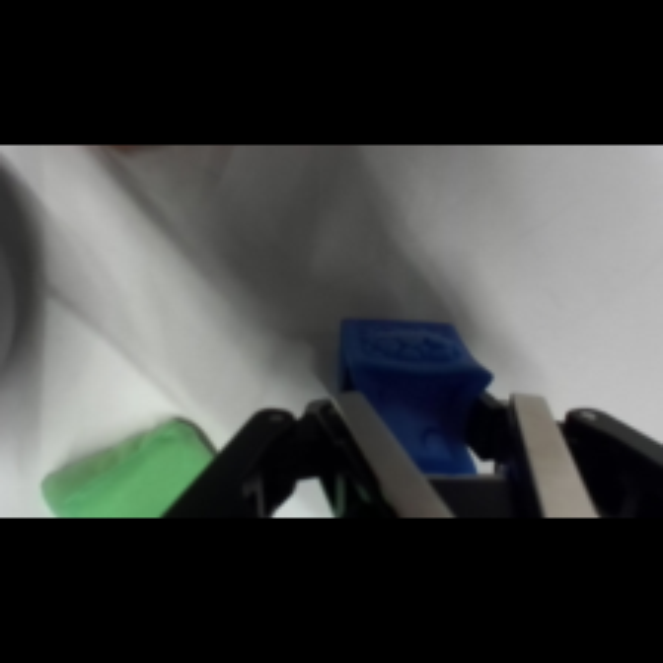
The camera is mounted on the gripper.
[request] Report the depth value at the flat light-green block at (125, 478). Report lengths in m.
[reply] 0.174 m
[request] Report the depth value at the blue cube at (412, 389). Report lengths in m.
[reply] 0.133 m
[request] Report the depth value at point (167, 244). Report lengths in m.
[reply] 0.170 m
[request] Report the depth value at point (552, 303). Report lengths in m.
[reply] 0.187 m
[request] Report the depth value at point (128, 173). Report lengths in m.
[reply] 0.159 m
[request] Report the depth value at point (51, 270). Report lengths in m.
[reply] 0.172 m
